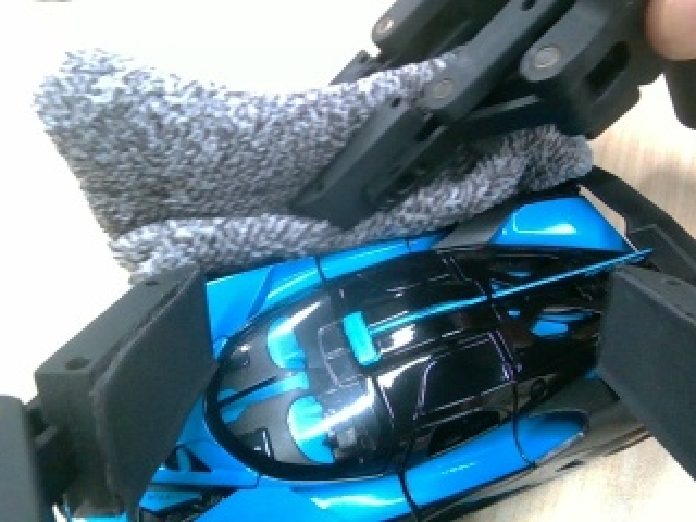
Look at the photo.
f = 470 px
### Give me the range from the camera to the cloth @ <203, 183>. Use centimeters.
11.0 cm.

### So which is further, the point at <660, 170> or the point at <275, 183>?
The point at <660, 170>.

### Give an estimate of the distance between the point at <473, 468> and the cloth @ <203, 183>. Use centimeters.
8.4 cm.

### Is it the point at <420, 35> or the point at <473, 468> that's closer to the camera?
The point at <473, 468>.

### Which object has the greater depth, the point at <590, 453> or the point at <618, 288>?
The point at <590, 453>.

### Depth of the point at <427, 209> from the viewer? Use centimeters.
12.0 cm.

